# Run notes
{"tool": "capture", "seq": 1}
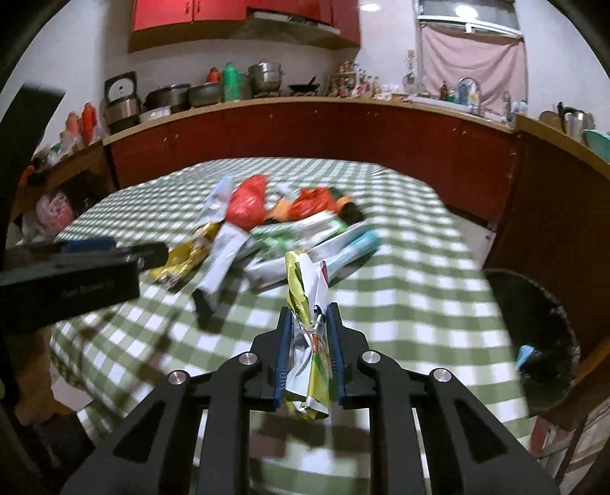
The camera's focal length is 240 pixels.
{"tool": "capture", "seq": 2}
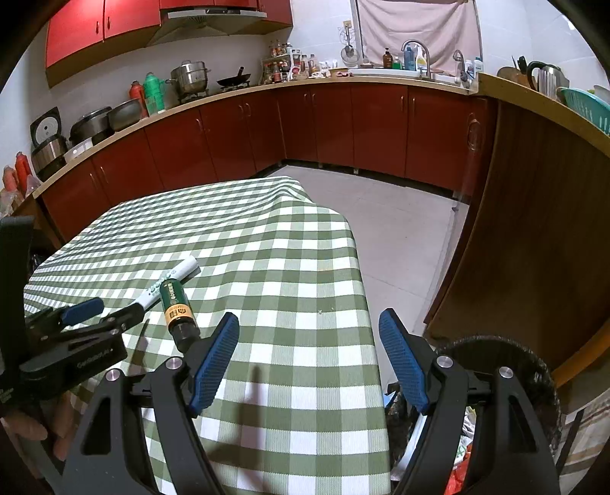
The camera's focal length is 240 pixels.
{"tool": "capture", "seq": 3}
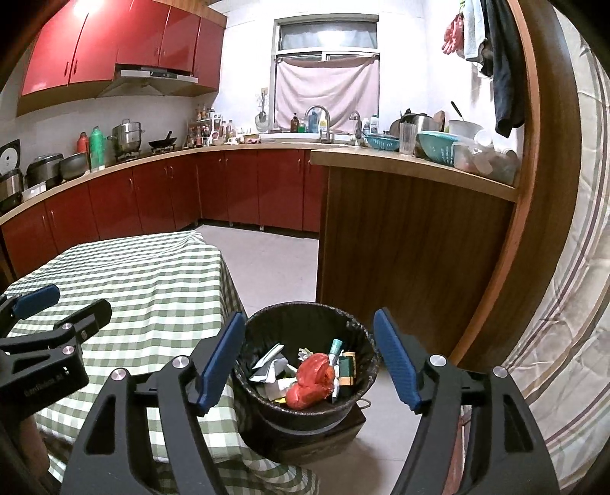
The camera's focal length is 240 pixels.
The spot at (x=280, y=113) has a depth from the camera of 210 centimetres.
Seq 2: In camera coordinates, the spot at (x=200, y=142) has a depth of 124 centimetres.
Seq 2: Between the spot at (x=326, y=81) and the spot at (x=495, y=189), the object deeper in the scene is the spot at (x=326, y=81).
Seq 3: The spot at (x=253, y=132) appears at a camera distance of 214 centimetres.
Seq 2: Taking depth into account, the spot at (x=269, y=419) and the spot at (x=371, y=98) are 164 centimetres apart.
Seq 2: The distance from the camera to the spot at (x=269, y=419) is 11 centimetres.
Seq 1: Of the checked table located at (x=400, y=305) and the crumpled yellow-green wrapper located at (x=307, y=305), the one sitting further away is the checked table.
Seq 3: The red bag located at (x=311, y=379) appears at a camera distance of 31 centimetres.
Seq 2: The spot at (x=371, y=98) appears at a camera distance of 122 centimetres.
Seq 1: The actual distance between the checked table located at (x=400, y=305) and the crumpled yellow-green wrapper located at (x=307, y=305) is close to 8 centimetres.
